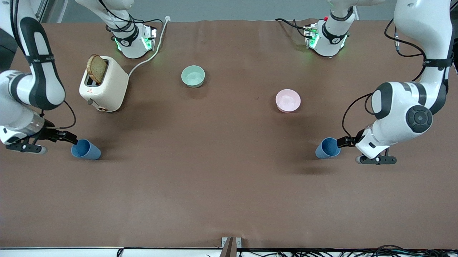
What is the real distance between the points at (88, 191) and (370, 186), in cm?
124.8
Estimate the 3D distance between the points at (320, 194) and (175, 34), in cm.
113.7
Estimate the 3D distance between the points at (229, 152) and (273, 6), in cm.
202.0
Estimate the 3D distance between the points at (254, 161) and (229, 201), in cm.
21.2
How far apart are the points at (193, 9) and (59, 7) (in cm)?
145.5
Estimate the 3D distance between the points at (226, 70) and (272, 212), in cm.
73.9
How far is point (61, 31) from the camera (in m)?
1.374
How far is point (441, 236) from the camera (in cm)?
95.6
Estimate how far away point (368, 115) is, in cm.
115.2
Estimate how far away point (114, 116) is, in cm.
118.5
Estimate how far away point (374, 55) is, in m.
1.285
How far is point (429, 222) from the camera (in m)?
0.976
